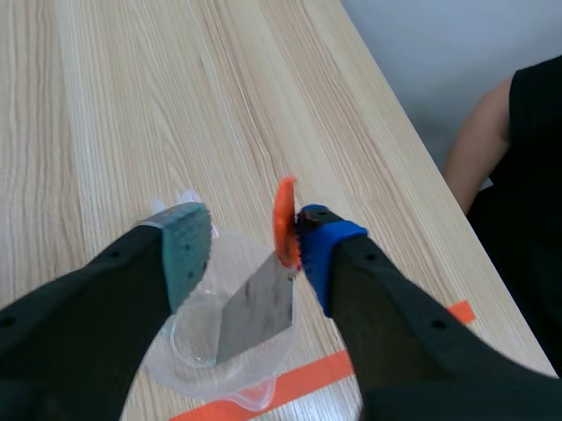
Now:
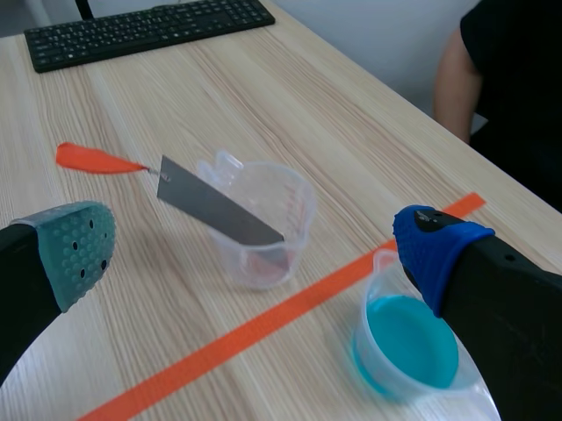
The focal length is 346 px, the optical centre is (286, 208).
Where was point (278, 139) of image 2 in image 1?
[271, 161]
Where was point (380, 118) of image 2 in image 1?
[395, 169]
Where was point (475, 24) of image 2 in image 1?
[529, 86]
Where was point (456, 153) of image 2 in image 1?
[461, 243]
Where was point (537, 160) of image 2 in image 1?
[530, 260]
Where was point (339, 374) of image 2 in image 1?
out of view
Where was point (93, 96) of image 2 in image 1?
[46, 12]
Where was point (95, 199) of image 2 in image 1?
[0, 178]
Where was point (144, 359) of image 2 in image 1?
out of view
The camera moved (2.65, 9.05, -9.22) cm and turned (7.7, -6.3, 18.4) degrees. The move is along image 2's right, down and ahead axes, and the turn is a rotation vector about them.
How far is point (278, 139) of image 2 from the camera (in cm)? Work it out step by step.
Same point in image 1: (271, 161)
Lens distortion: small
With the camera's turn undone = (271, 161) rotated by (-7.7, 6.3, -18.4) degrees = (302, 208)
Shift in y = 208 - 139 = 69 px
Pixels from centre = 208 - 208 = 0 px
Depth = (focal length × move down - pixels from centre × move ahead) / shift = (346 × 9.05 - 0 × (-9.22)) / 69 = (3131.3 - 0) / 69 = 3131.3 / 69 = 45.4 cm
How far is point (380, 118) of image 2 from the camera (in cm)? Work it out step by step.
Same point in image 1: (395, 169)
Lens distortion: small
With the camera's turn undone = (395, 169) rotated by (-7.7, 6.3, -18.4) degrees = (425, 175)
Shift in y = 175 - 118 = 57 px
Pixels from centre = 175 - 208 = -33 px
Depth = (focal length × move down - pixels from centre × move ahead) / shift = (346 × 9.05 - (-33) × (-9.22)) / 57 = (3131.3 - 304.26) / 57 = 2827.04 / 57 = 49.6 cm
